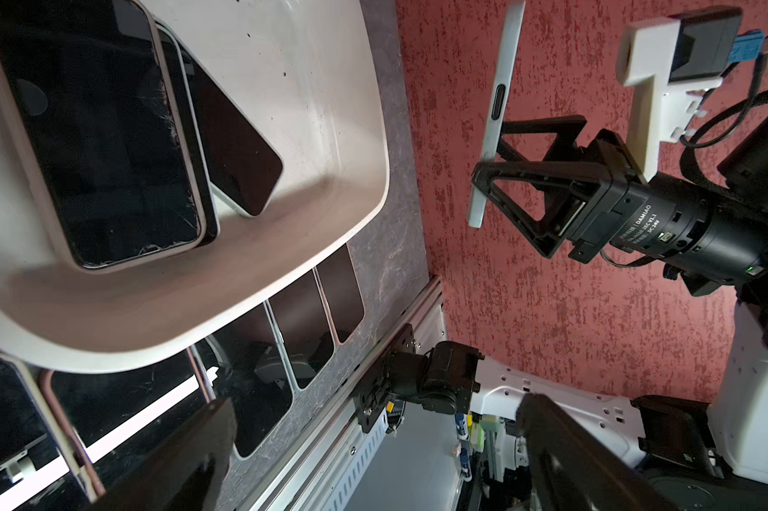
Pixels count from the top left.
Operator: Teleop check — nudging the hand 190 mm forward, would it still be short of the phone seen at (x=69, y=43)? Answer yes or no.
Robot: no
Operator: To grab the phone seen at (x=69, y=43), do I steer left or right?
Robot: left
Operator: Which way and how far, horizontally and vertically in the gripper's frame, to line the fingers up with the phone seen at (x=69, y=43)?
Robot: left by 170 mm and up by 104 mm
